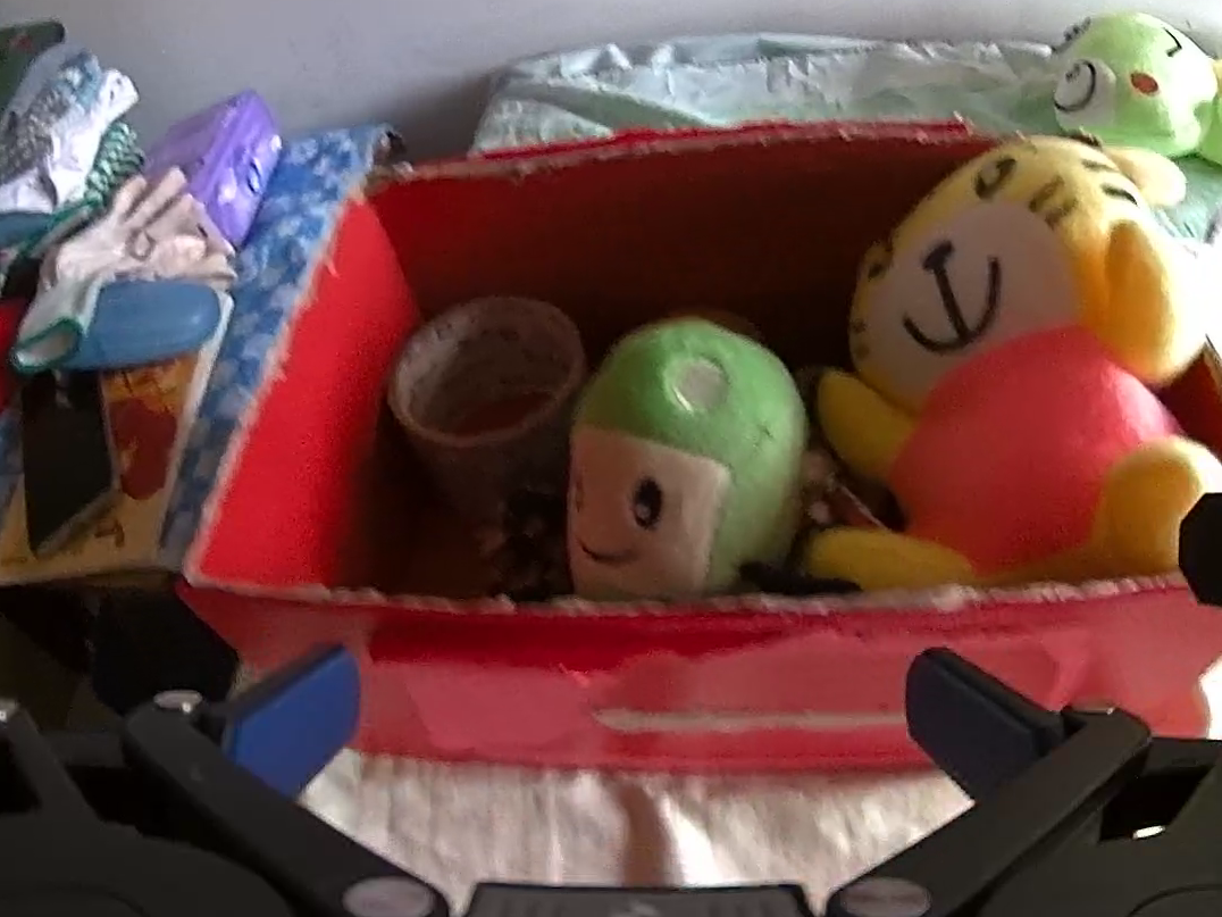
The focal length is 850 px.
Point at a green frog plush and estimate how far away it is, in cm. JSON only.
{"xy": [1173, 85], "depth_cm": 39.8}
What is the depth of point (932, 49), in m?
0.547
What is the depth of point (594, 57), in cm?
59.9
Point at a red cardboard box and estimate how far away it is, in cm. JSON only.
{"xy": [685, 693], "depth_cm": 21.4}
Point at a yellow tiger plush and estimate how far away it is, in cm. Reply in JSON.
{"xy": [1014, 364], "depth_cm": 22.5}
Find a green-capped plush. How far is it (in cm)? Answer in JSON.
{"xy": [685, 455], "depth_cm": 23.5}
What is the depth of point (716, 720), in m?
0.230
